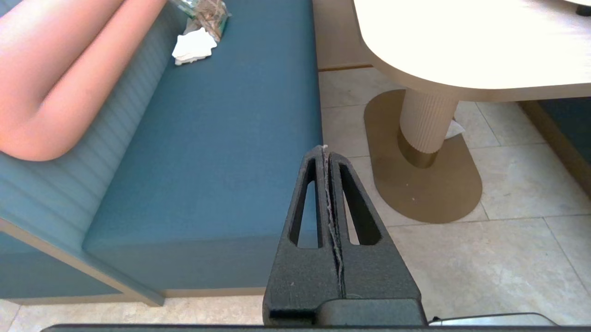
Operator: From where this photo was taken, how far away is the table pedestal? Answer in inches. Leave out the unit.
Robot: 45.5
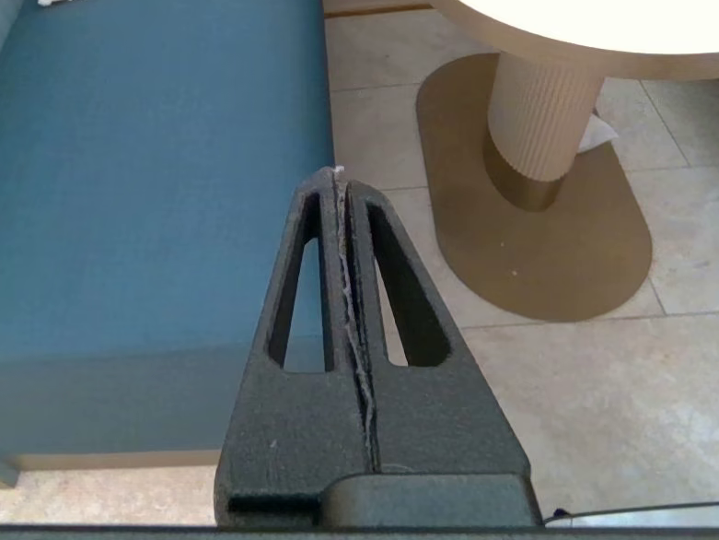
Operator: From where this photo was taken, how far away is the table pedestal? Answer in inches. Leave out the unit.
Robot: 45.5
